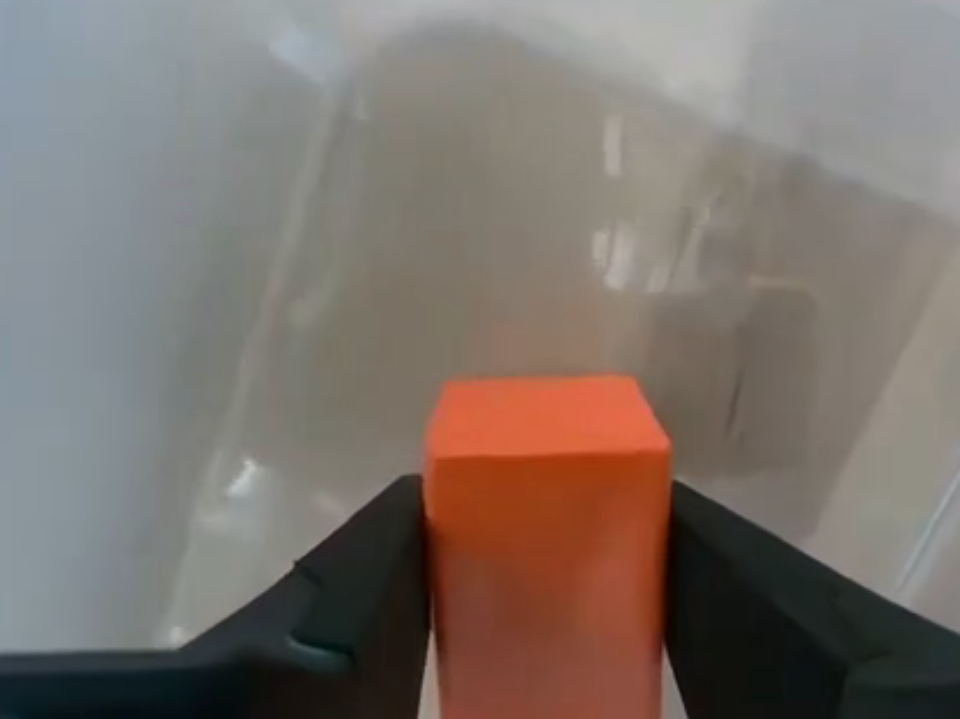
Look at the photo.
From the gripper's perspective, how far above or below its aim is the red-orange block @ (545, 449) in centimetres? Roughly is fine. 2 up
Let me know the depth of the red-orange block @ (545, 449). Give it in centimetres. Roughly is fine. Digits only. 9
